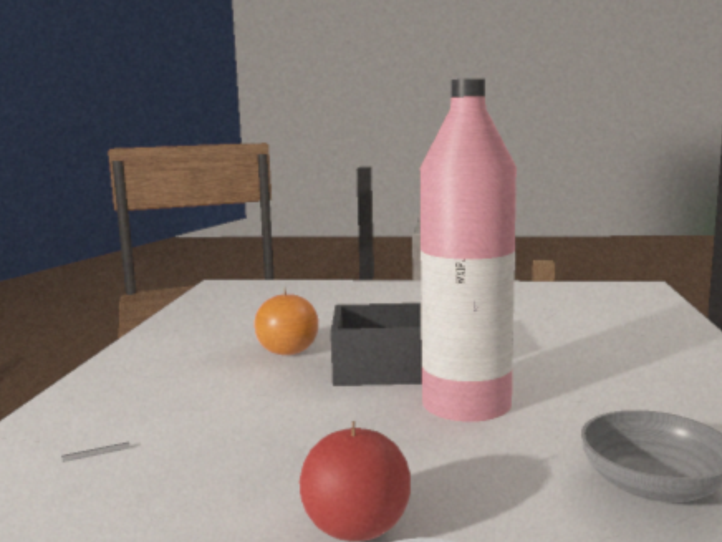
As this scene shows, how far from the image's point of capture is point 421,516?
50.5 cm

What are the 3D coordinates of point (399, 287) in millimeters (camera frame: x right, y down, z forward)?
(65, 28, 1134)

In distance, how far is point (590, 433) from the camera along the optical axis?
1.841 ft

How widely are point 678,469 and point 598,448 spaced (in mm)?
61

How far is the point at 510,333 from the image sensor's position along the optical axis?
0.65 meters

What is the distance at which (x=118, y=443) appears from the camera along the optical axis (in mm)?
633

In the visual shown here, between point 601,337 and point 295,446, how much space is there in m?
0.45

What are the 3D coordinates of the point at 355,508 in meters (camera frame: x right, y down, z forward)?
(-0.003, 0.151, 0.447)

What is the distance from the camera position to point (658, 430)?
1.884 feet

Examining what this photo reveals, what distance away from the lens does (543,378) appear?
0.74 meters

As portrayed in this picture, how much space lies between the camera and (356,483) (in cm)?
44.8

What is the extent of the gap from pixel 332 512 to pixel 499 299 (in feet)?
0.86

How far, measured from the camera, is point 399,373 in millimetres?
739
